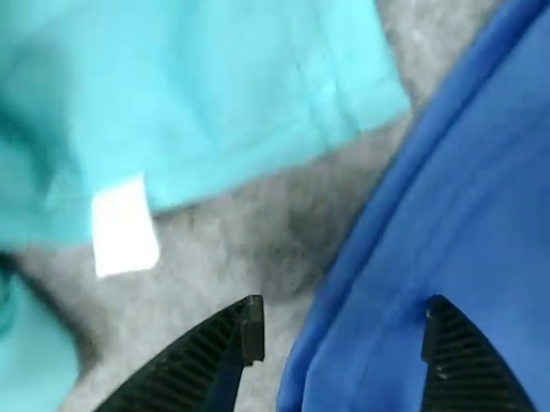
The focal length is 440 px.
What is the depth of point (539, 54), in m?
0.087
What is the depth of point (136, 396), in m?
0.087
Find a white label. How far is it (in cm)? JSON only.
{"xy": [124, 233], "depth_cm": 9.8}
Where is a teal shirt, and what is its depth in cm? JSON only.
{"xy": [175, 87], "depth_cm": 9.2}
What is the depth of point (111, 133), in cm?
9.7
